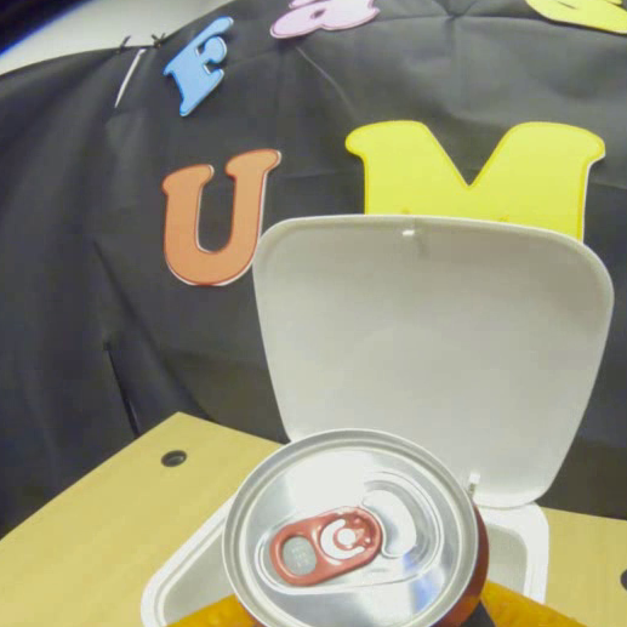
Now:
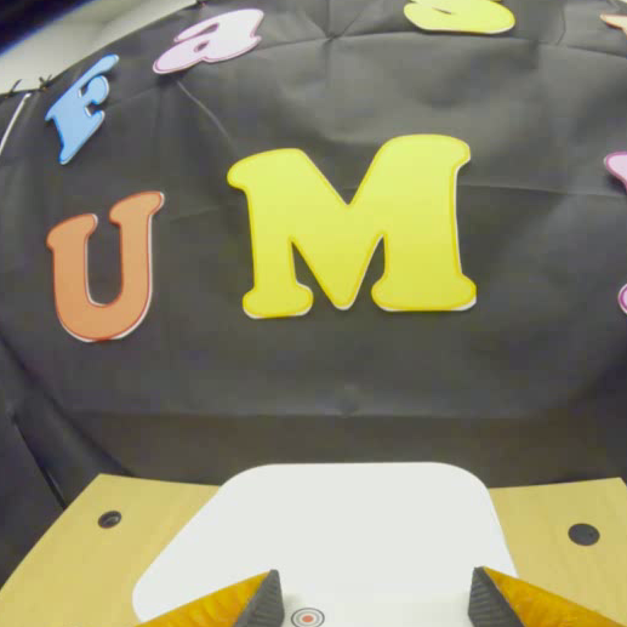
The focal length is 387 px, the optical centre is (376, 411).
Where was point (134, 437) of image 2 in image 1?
[220, 385]
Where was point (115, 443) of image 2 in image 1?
[201, 385]
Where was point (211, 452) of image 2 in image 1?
hidden
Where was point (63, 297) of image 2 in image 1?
[172, 240]
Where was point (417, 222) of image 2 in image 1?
[542, 214]
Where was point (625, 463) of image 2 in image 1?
out of view
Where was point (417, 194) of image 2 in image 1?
[544, 185]
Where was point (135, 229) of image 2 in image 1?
[249, 184]
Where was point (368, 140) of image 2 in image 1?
[494, 121]
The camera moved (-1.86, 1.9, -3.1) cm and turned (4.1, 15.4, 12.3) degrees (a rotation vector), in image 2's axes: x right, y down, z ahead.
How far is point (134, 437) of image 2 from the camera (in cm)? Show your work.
In image 1: (220, 385)
Lens distortion: too large to triangulate
Depth ≈ 66.2 cm
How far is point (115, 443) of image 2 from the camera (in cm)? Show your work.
In image 1: (201, 385)
Lens distortion: too large to triangulate
Depth ≈ 67.7 cm
